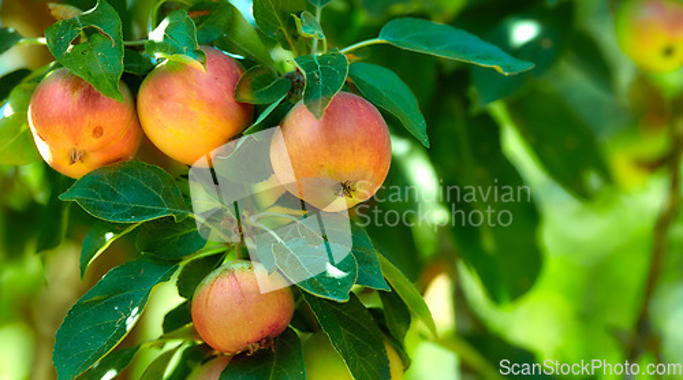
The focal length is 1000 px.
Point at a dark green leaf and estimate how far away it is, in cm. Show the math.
Location: (450, 44)
Edge pixels: (384, 26), (532, 67)
Size in pixels = √((532 − 384)² + (67 − 26)²) = 154 px
Real size ≈ 8.5 cm
Distance from the camera = focal length × real size / size in pixels = 1000 × 8.5 / 154 = 55.2 cm
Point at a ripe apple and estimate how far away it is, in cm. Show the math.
Location: (332, 153)
Edge pixels: (275, 172), (388, 134)
Size in pixels = √((388 − 275)² + (172 − 134)²) = 119 px
Real size ≈ 5.9 cm
Distance from the camera = focal length × real size / size in pixels = 1000 × 5.9 / 119 = 49.6 cm
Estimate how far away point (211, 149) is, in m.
0.514
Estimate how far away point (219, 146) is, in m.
0.514
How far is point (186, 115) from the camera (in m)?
0.500
